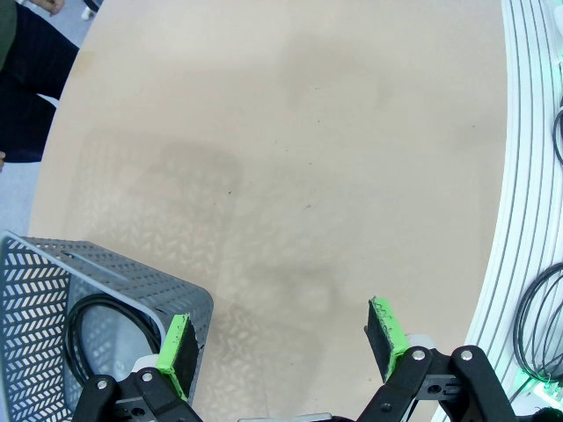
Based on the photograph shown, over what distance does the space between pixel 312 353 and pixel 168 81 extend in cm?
35.7

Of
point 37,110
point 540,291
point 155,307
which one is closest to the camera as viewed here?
point 155,307

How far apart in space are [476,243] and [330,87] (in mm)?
232

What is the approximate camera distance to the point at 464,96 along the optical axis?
0.304 m

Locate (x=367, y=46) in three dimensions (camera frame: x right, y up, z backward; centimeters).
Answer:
(9.1, 20.8, -31.5)

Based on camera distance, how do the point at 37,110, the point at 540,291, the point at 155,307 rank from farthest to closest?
the point at 37,110
the point at 540,291
the point at 155,307

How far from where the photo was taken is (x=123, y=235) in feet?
1.127

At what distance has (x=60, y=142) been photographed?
1.176 ft

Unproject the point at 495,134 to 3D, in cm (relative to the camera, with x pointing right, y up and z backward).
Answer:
(23.8, 10.6, -30.0)

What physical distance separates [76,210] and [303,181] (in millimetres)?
296

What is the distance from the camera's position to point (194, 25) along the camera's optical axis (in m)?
0.338

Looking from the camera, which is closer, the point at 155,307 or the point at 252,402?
the point at 155,307

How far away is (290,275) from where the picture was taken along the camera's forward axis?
1.055 feet

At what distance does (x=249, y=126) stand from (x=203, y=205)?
9.8 centimetres

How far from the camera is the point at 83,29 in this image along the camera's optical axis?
1.256 m

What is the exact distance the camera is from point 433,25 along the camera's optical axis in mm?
307

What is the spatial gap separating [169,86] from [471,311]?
17.11 inches

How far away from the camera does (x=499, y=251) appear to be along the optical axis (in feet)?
0.982

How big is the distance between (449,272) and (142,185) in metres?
0.357

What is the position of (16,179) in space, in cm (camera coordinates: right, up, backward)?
(-140.1, 24.8, -120.4)

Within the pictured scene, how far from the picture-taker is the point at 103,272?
251 mm

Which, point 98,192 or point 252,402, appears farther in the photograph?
point 98,192
